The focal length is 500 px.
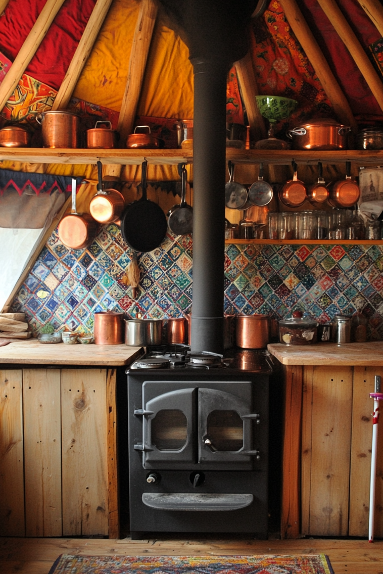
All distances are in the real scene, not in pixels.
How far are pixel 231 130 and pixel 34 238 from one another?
148 cm

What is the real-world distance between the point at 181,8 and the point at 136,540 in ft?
9.29

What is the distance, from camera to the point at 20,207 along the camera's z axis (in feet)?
10.9

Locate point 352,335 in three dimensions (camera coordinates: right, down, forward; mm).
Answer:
(1067, 319, 3280)

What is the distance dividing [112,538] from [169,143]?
95.7 inches

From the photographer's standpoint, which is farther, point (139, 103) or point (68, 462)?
point (139, 103)

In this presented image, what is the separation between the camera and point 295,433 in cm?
264

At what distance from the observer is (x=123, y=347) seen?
3153 millimetres

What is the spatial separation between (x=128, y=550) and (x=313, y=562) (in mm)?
928

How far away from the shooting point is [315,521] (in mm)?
2650

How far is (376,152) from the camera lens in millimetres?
3026

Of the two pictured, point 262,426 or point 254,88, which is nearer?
point 262,426

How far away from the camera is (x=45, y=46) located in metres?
3.04

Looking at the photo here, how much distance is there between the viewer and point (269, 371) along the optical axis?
257 cm

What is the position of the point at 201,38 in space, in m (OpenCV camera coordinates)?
(0.06, -1.33, 2.71)

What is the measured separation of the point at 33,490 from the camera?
2.71m

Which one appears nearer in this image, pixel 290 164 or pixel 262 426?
pixel 262 426

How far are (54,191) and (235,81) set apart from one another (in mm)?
1380

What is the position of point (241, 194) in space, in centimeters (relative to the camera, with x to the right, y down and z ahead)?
(32, -59, 322)

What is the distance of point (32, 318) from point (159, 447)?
57.1 inches

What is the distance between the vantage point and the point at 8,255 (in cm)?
338
